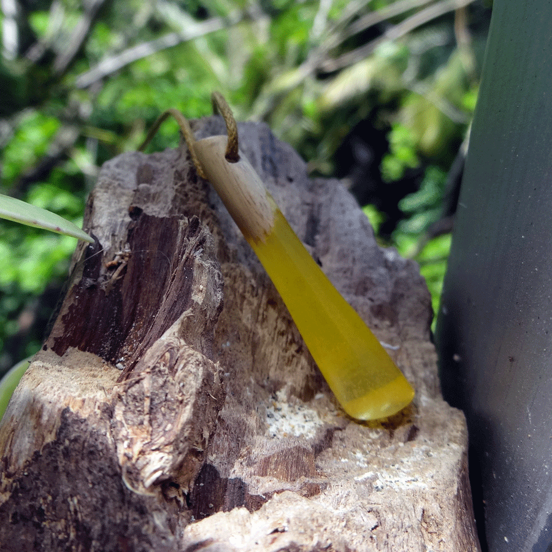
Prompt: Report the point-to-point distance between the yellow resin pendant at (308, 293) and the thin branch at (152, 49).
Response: 21.9 centimetres

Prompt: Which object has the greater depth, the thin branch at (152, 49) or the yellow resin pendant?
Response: the thin branch

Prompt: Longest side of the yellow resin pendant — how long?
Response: 5.7 centimetres

